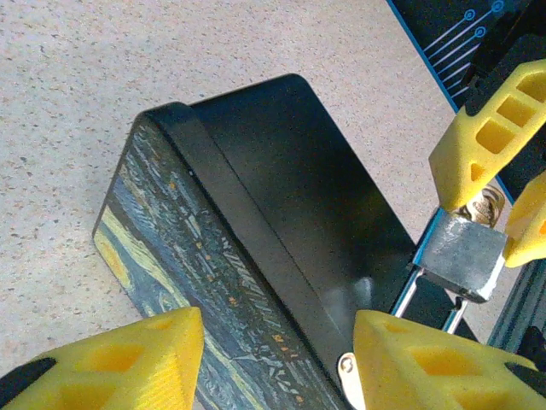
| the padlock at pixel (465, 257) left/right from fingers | right by 7cm |
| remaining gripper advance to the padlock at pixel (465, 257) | 3cm |
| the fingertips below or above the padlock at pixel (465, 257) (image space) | below |
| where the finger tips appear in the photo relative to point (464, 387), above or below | above |
